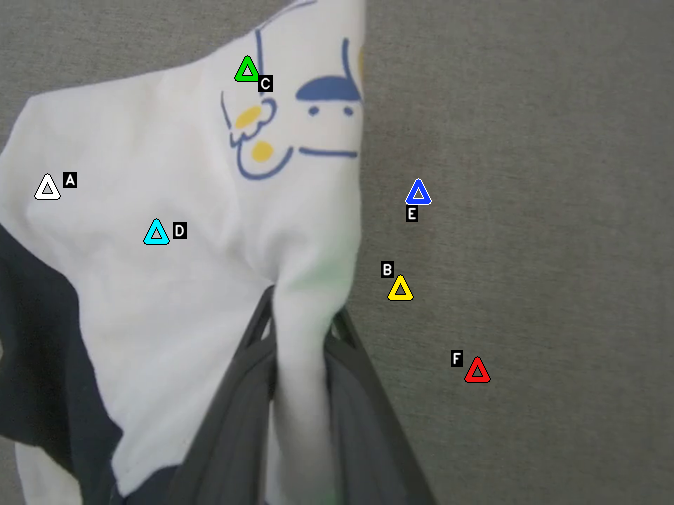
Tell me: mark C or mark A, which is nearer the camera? I'd say mark C.
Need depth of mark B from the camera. The camera is 6.5 inches from mark B.
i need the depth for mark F Somewhere near 6.4 inches.
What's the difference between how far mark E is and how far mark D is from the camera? I'd say 2.5 inches.
